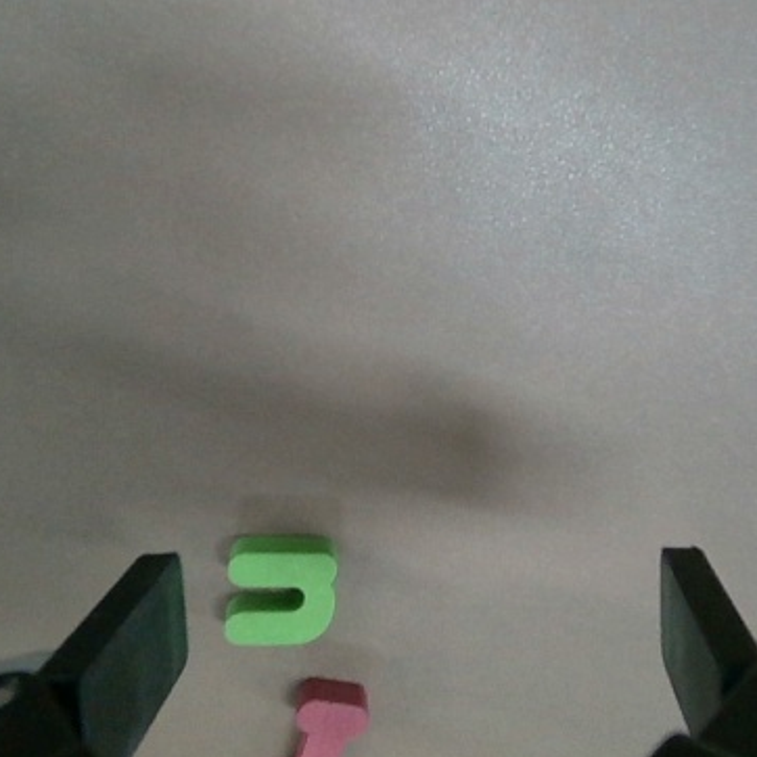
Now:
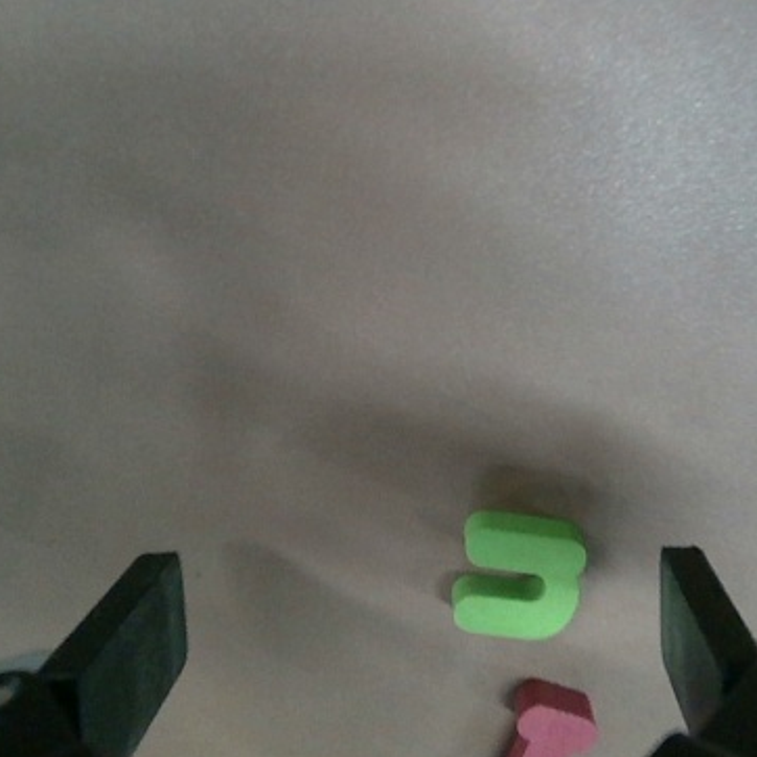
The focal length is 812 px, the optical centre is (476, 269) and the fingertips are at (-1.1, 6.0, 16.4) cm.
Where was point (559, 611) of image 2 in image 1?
[319, 617]
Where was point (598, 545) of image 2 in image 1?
[361, 551]
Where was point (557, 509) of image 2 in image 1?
[314, 526]
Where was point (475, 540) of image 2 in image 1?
[237, 564]
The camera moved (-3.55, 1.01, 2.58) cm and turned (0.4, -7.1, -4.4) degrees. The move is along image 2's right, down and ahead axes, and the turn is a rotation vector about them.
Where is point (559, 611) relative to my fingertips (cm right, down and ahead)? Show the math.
Same point in image 1: (319, 617)
Lens distortion: small
Without the rotation = (319, 617) rotated by (-0.4, 7.1, 4.4) degrees = (395, 608)
Parallax in x = 395 − 559 = -164 px
Pixels from centre = 395 − 476 = -81 px
Depth = (focal length × move right − pixels from centre × move ahead) / parallax = (812 × (-3.55) − (-81) × 2.58) / (-164) = (-2882.6 − (-208.98)) / (-164) = -2673.62 / (-164) = 16.3 cm
Right of the camera = (x − centre x) × depth / focal length = (559 − 476) × 16.3 / 812 = 1.7 cm
Down from the camera = (y − centre y) × depth / focal length = (611 − 269) × 16.3 / 812 = 6.9 cm
Offset = (right, down, depth) − fingertips = (1.7, 6.9, 16.3) − (-1.1, 6.0, 16.4) = (2.8, 0.9, -0.1) cm
Would the fingertips close on that exact spot? maybe
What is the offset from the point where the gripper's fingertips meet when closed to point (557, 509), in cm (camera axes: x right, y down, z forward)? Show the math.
Same point in image 1: (314, 526)
Lens distortion: small
Without the rotation = (314, 526) rotated by (-0.4, 7.1, 4.4) degrees = (397, 518)
Parallax in x = 397 − 557 = -160 px
Pixels from centre = 397 − 476 = -79 px
Depth = (focal length × move right − pixels from centre × move ahead) / parallax = (812 × (-3.55) − (-79) × 2.58) / (-160) = (-2882.6 − (-203.82)) / (-160) = -2678.78 / (-160) = 16.7 cm
Right of the camera = (x − centre x) × depth / focal length = (557 − 476) × 16.7 / 812 = 1.7 cm
Down from the camera = (y − centre y) × depth / focal length = (509 − 269) × 16.7 / 812 = 4.9 cm
Offset = (right, down, depth) − fingertips = (1.7, 4.9, 16.7) − (-1.1, 6.0, 16.4) = (2.8, -1.1, 0.3) cm
Would the fingertips close on that exact spot? maybe
